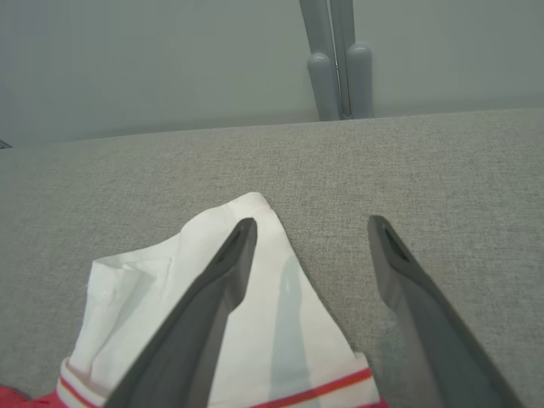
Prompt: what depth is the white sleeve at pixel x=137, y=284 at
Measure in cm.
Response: 16.1

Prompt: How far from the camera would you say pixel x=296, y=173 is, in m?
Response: 0.195

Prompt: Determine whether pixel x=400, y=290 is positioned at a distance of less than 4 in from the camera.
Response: yes

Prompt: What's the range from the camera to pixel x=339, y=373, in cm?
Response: 12.0

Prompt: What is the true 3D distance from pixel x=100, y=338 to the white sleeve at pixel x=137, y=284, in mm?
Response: 31

